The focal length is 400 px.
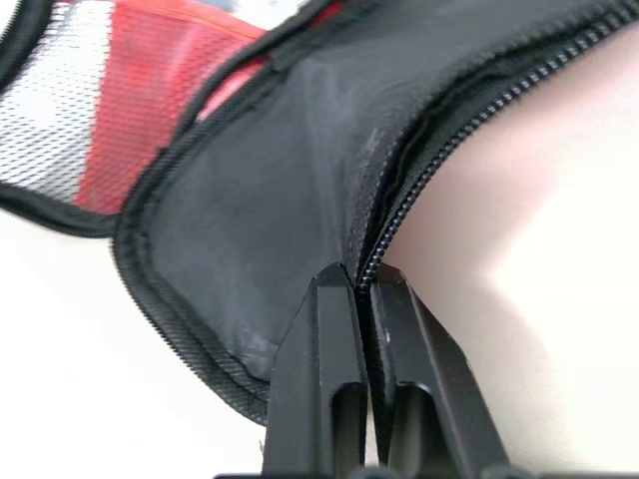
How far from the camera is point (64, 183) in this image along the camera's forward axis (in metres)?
0.176

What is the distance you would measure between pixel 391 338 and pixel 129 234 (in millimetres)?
128

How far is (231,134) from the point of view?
17.2cm

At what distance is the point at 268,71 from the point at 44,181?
12.5 cm

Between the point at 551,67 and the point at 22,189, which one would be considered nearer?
the point at 551,67

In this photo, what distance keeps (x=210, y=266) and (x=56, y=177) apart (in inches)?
4.87

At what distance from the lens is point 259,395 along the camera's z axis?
0.099 metres

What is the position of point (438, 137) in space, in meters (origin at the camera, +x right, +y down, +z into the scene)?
(0.023, -0.020, 0.073)

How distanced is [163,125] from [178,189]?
3.8 centimetres

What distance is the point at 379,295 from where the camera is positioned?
74 mm

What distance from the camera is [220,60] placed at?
0.180m

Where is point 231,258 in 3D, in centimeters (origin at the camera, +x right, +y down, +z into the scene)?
(-2.9, 0.6, 13.8)

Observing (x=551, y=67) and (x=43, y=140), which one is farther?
(x=43, y=140)

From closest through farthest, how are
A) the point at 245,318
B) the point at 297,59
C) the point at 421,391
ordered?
the point at 421,391
the point at 245,318
the point at 297,59

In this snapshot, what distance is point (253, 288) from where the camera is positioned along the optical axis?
0.124 m

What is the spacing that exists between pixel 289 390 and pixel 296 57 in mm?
151

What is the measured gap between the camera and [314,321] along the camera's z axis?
0.070 metres

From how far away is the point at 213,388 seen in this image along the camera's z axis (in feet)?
0.335

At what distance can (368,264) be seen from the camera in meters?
0.079

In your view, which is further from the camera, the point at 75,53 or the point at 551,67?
the point at 75,53

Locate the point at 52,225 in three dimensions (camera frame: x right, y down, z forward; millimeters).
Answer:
(-119, -8, 175)

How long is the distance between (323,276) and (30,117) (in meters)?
0.199

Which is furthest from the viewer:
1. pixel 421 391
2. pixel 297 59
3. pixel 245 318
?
pixel 297 59
